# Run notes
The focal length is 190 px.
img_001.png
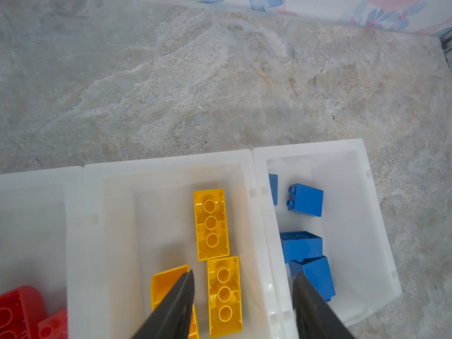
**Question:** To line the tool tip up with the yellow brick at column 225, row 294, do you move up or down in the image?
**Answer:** Down

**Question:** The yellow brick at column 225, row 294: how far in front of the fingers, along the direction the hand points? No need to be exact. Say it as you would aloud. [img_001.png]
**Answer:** Fifty-six millimetres

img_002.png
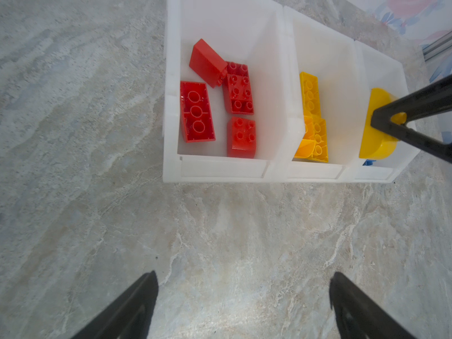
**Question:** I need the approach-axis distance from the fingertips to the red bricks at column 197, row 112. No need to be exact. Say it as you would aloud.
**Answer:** One hundred fifty-five millimetres

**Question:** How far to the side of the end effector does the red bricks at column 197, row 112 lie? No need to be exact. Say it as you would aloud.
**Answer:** Left by forty-eight millimetres

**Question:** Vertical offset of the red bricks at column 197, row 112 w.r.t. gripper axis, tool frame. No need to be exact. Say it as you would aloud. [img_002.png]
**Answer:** Up by fifty millimetres

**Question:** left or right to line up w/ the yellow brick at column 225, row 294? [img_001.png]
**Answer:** Left

